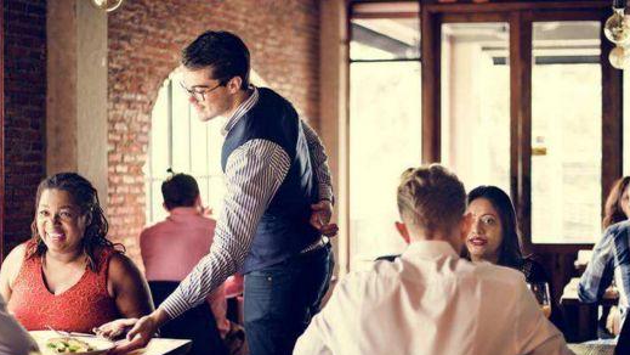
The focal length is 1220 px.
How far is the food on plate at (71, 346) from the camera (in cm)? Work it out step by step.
Opposite edges: (45, 346), (91, 346)
Physical span ≈ 15.1 cm
Span in pixels = 91 - 45 = 46 px
Depth = focal length · physical span / span in pixels = 1220 · 15.1 / 46 = 400.5 cm
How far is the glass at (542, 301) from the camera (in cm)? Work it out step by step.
Opposite edges: (528, 282), (549, 318)
Physical span ≈ 13.3 cm
Span in pixels = √((549 - 528)² + (318 - 282)²) = 42 px
Depth = focal length · physical span / span in pixels = 1220 · 13.3 / 42 = 386.3 cm
